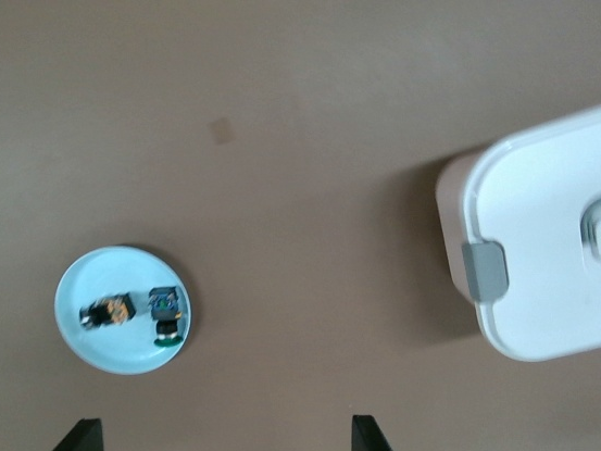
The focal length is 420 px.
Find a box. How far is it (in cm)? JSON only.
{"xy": [547, 250], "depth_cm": 40.8}
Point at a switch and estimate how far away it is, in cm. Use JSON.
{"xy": [112, 312], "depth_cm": 56.1}
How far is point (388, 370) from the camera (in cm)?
61.4
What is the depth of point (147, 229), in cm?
56.2
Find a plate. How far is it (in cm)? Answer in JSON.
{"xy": [123, 350], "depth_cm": 60.5}
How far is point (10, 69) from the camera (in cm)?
51.0
